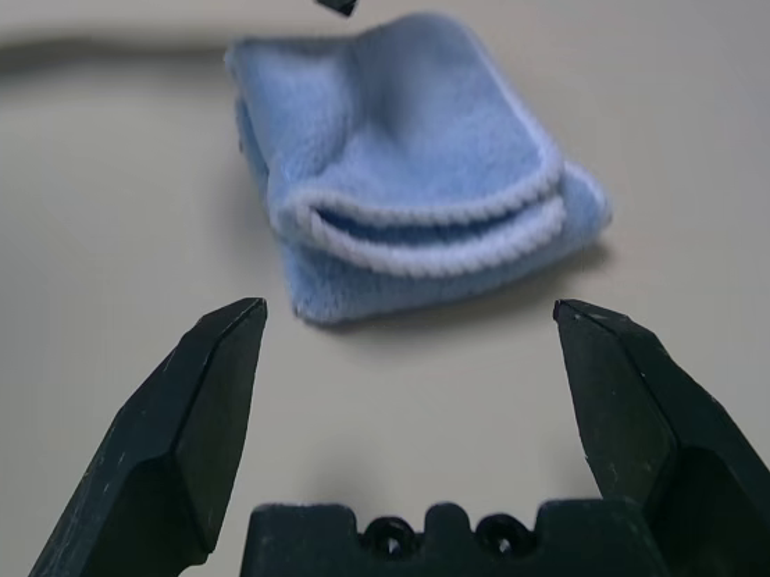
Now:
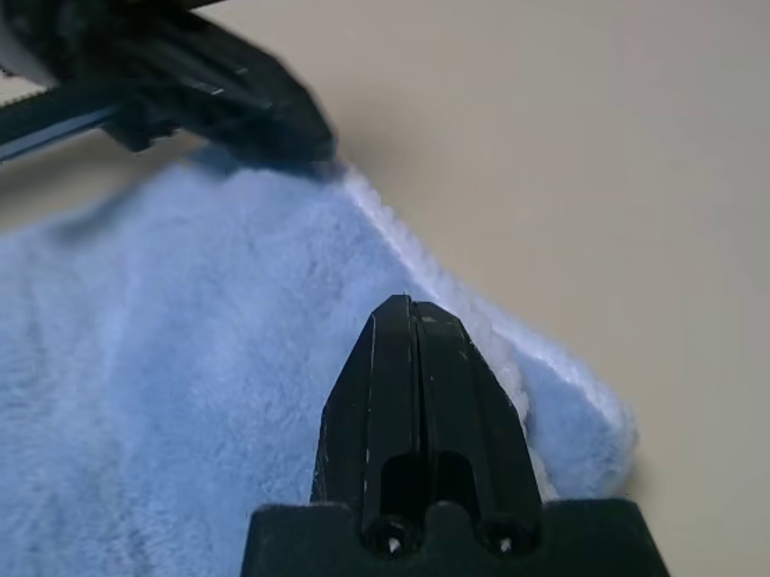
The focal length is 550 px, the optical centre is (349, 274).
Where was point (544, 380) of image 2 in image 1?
[536, 149]
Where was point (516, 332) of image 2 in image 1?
[528, 128]
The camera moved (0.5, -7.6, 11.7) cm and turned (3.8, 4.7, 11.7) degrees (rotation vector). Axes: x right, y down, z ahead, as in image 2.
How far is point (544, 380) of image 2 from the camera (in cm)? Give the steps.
In image 1: (536, 149)
Lens distortion: small
Corrected for the turn = (536, 149) rotated by (-3.8, -4.7, -11.7) degrees = (461, 160)
Parallax in y = 160 - 380 = -220 px
Pixels from centre = 160 - 274 = -114 px
Depth = (focal length * move down - pixels from centre * move ahead) / parallax = (550 * (-7.6) - (-114) * 11.7) / (-220) = (-4180 - (-1333.8)) / (-220) = -2846.2 / (-220) = 12.9 cm
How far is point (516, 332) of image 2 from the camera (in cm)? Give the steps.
In image 1: (528, 128)
Lens distortion: small
Corrected for the turn = (528, 128) rotated by (-3.8, -4.7, -11.7) degrees = (449, 141)
Parallax in y = 141 - 332 = -191 px
Pixels from centre = 141 - 274 = -133 px
Depth = (focal length * move down - pixels from centre * move ahead) / parallax = (550 * (-7.6) - (-133) * 11.7) / (-191) = (-4180 - (-1556.1)) / (-191) = -2623.9 / (-191) = 13.7 cm
